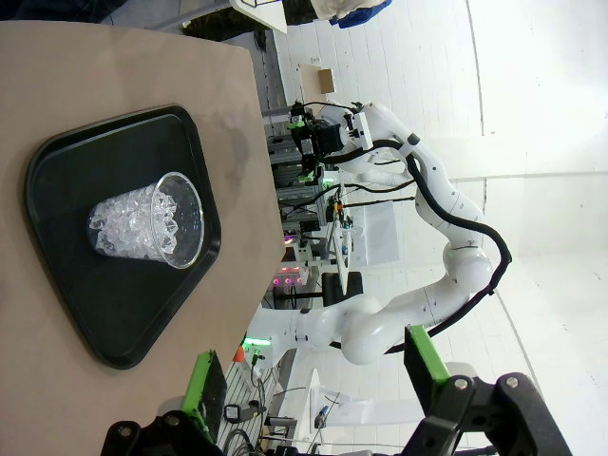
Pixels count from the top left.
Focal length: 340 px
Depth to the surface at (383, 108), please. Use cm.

Around 75 cm.

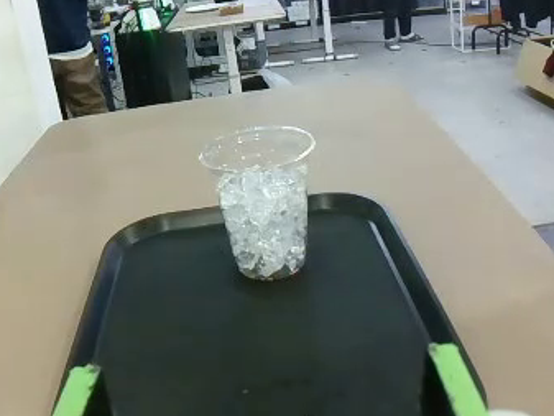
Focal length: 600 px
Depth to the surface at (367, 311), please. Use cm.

Around 44 cm.

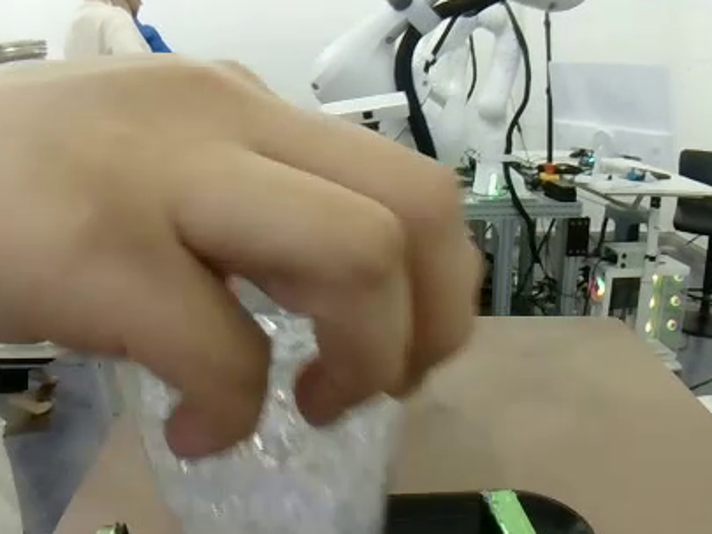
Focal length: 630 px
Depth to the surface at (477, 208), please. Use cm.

Around 225 cm.

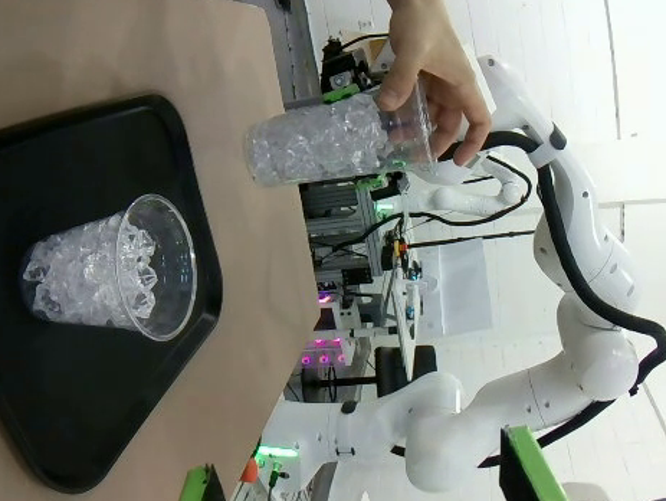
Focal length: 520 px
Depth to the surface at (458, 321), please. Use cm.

Around 253 cm.

